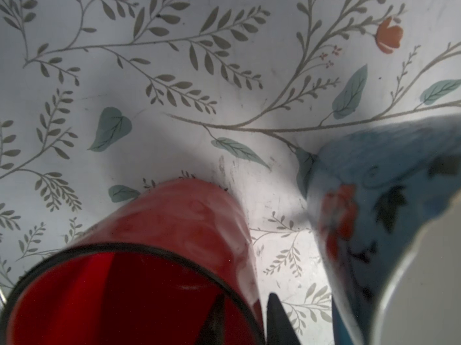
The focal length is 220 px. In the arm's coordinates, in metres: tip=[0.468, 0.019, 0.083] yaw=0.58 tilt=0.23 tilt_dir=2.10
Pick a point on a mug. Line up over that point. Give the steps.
Mug: pixel (433, 199)
Where the gripper would land: (244, 243)
Gap right in the picture ~ 0.036 m
Gap up in the picture ~ 0.057 m
Picture right, in the arm's axes = (cos(yaw), sin(yaw)) = (cos(0.58), sin(0.58)) = (0.836, 0.548)
Picture up, in the arm's axes = (-sin(yaw), cos(yaw)) = (-0.548, 0.836)
Move = gap right * picture right + gap up * picture up = 0.036 * (0.836, 0.548) + 0.057 * (-0.548, 0.836) = (-0.001, 0.067) m
Goal = tip + move = (0.468, 0.019) + (-0.001, 0.067) = (0.467, 0.086) m
Distance to move = sqrt((-0.001)**2 + 0.067**2) = 0.067 m
Already lined up (within 0.02 m)? 0.067 >= 0.02, so no
